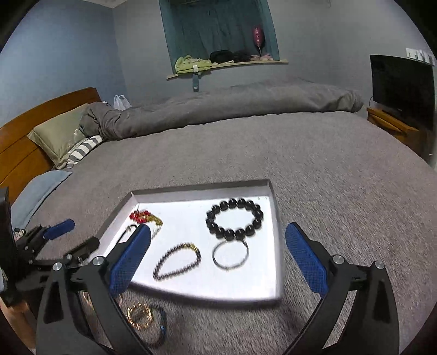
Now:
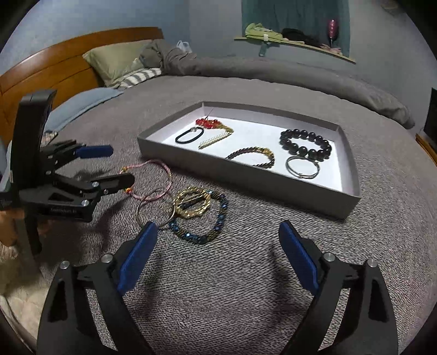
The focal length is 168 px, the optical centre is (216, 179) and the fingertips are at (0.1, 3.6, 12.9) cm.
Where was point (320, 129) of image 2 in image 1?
[250, 189]
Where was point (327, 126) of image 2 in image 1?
[257, 183]
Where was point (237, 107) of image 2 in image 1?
[162, 191]
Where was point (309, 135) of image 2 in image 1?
[239, 203]
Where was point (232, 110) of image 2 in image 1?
[160, 194]
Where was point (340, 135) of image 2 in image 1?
[271, 192]
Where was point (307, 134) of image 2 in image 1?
[236, 202]
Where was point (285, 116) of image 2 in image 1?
[209, 189]
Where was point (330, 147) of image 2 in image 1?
[261, 213]
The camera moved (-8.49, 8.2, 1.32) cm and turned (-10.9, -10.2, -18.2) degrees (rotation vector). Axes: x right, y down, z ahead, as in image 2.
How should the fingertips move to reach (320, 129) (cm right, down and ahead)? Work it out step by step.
Same point in image 1: (250, 189)
Lens distortion: too large to triangulate
Estimated depth ~ 25.5 cm
Right of the camera ~ 19.1 cm
Down from the camera ~ -9.2 cm
Offset = (right, down, depth) - fingertips = (19.1, -9.2, 25.5) - (0.1, 3.6, 12.9) = (19.0, -12.8, 12.6) cm
Between the fingers? no
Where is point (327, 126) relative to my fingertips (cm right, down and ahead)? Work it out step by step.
Same point in image 1: (257, 183)
Lens distortion: too large to triangulate
Estimated depth ~ 24.5 cm
Right of the camera ~ 20.3 cm
Down from the camera ~ -9.6 cm
Offset = (right, down, depth) - fingertips = (20.3, -9.6, 24.5) - (0.1, 3.6, 12.9) = (20.2, -13.2, 11.6) cm
Between the fingers? no
